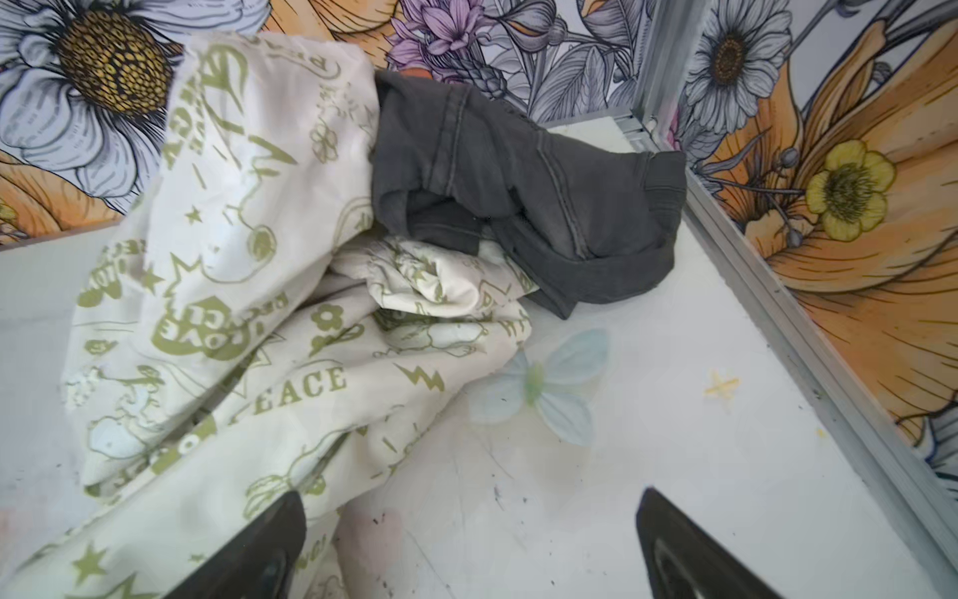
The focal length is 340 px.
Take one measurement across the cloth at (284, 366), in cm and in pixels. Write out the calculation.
Physical size ≈ 18.9 cm
Endpoints: (88, 282), (428, 428)
Apparent size = √((428 − 88)² + (428 − 282)²) = 370 px
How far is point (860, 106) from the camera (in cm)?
23.0
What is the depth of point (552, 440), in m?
0.22
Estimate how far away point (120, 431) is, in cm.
15.2
